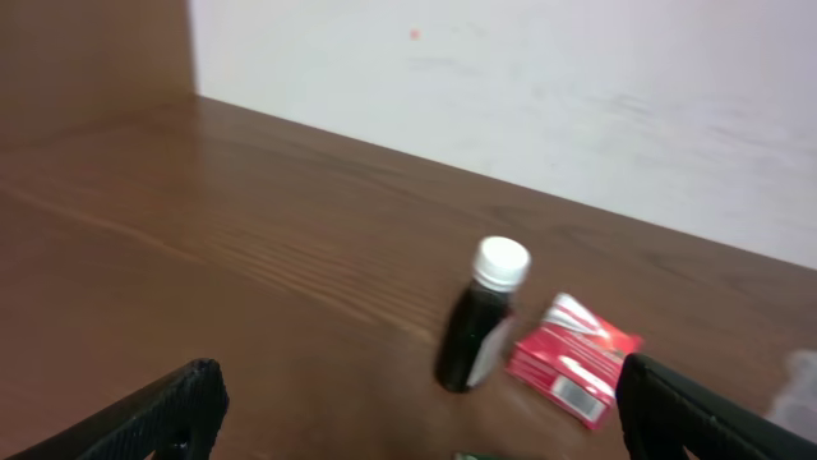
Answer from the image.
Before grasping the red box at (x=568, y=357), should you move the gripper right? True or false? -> True
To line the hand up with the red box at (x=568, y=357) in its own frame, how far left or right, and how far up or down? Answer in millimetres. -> Move 111 millimetres right and 134 millimetres down.
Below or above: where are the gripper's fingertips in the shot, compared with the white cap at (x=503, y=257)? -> The gripper's fingertips appear below the white cap at (x=503, y=257) in the shot.
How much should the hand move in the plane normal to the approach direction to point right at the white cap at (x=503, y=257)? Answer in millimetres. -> It's 55 millimetres right and 48 millimetres down.
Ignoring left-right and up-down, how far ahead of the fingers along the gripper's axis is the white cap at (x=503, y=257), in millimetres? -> It's 141 millimetres.
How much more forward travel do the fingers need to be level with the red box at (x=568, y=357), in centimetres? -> It's 15.0 centimetres.
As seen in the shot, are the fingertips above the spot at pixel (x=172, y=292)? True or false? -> False.
